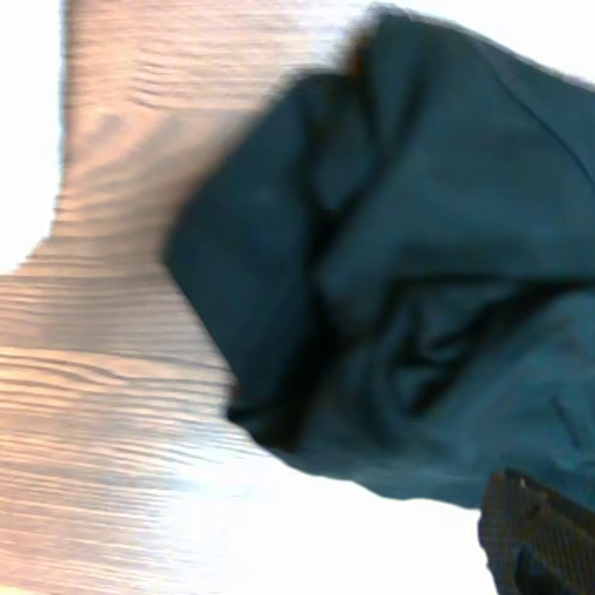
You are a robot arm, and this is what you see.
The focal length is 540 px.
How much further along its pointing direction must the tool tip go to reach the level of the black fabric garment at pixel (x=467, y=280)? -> 149 millimetres
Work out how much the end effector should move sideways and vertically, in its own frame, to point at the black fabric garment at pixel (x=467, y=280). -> Right: 107 millimetres and down: 27 millimetres
